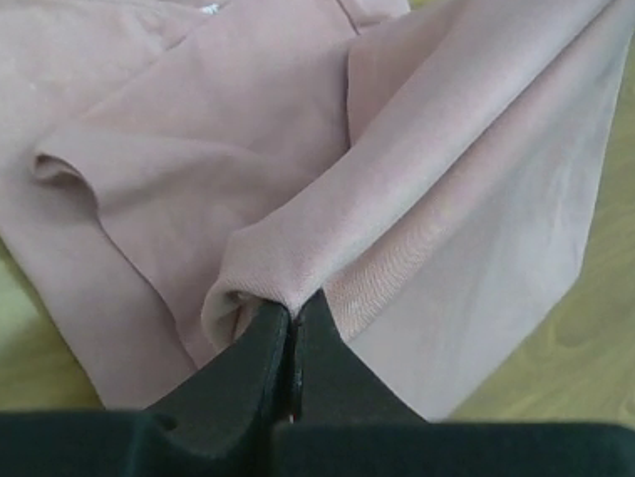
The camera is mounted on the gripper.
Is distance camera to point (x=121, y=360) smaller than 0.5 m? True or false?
true

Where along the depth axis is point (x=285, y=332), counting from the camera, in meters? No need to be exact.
about 0.12 m

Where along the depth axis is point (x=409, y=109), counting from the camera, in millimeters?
about 178 mm

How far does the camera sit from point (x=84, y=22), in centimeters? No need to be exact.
about 26 cm

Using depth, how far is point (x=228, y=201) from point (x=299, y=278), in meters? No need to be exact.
about 0.15 m

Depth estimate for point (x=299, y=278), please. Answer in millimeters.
about 139 mm

